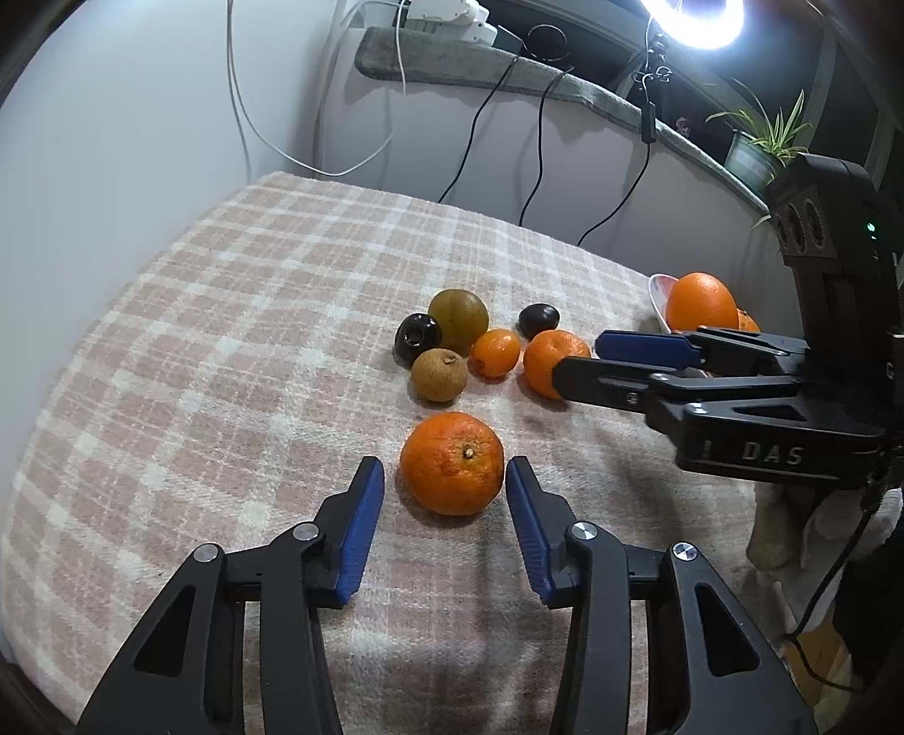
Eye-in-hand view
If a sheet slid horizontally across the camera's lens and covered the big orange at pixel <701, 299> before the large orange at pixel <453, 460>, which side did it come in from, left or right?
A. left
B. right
B
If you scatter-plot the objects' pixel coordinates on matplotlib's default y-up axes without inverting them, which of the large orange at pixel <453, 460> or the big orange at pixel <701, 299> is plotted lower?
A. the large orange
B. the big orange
B
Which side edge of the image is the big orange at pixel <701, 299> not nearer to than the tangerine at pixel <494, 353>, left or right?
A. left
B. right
A
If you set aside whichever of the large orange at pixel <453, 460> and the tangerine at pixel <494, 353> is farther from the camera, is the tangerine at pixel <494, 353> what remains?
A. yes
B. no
B
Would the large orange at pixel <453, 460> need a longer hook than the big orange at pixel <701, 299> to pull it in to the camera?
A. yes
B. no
B
